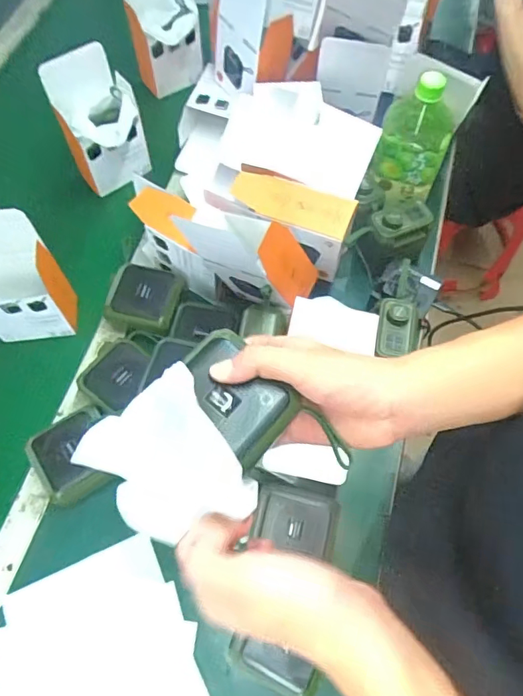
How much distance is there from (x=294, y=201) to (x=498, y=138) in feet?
2.26

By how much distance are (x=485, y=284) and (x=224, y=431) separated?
143.6 centimetres

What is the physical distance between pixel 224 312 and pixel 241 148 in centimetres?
34.4

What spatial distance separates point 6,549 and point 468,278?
4.595ft

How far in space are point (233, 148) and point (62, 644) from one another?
73.7cm

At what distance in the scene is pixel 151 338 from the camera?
64.5 cm

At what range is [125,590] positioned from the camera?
55.1 cm

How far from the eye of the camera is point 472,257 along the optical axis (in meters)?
1.69

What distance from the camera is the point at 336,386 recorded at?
32.3cm

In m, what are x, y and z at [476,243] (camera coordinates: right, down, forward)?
(0.719, -0.349, 1.638)

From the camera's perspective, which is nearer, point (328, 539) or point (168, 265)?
point (328, 539)

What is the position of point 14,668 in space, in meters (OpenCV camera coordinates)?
(-0.259, 0.337, 0.515)

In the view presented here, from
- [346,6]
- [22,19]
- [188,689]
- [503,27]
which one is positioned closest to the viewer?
[188,689]

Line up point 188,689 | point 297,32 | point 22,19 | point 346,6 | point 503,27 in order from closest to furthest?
point 188,689, point 346,6, point 297,32, point 503,27, point 22,19

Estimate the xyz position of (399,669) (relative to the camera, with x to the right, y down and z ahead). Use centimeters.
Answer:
(7.1, 16.4, 25.0)

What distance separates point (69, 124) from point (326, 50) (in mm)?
374

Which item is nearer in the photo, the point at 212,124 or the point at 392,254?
the point at 392,254

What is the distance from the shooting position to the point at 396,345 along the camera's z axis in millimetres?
581

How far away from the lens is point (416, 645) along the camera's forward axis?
26.9cm

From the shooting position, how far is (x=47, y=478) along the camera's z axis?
0.55 meters

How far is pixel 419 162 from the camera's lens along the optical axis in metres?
0.64

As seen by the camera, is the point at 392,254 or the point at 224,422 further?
the point at 392,254

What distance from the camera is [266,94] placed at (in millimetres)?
726
